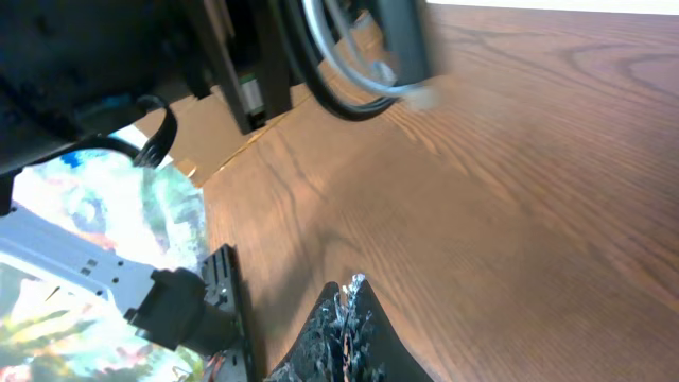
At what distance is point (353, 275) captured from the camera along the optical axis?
0.469 meters

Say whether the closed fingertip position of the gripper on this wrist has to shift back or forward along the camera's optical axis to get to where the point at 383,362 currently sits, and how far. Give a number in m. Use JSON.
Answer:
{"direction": "back", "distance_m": 0.038}

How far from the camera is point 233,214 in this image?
0.760m

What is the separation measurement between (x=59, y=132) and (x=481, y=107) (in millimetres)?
554

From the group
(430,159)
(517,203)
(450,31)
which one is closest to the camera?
(517,203)

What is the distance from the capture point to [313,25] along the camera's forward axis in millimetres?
120

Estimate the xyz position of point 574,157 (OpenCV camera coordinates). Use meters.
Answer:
(0.282, -0.037, 0.404)

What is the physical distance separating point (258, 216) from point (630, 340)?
0.583m

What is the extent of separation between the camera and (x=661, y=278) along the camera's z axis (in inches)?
11.40

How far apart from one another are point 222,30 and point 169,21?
0.052 feet

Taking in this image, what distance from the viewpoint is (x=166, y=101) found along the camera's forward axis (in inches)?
4.69

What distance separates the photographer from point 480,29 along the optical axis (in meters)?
0.700

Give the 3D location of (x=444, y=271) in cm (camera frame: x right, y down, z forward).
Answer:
(12.6, 9.6, 40.2)

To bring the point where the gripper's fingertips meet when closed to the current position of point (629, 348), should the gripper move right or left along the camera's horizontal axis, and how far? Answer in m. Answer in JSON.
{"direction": "right", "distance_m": 0.234}

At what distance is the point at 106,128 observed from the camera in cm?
11.3

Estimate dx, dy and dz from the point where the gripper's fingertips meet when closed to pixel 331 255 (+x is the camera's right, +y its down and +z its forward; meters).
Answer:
(-0.007, 0.064, 0.422)

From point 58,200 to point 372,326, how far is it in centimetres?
105.3

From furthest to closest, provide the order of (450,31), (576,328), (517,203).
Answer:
(450,31), (517,203), (576,328)

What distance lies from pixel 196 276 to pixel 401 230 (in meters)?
0.280

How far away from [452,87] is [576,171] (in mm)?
290

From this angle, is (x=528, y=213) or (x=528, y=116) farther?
(x=528, y=116)

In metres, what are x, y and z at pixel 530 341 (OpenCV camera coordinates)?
(0.177, 0.139, 0.311)

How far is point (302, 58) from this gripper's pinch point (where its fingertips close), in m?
0.092

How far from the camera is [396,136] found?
2.031 ft

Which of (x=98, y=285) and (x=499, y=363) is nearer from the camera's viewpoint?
(x=499, y=363)

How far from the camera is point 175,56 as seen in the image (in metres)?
0.109

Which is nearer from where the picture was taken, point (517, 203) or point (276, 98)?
point (276, 98)
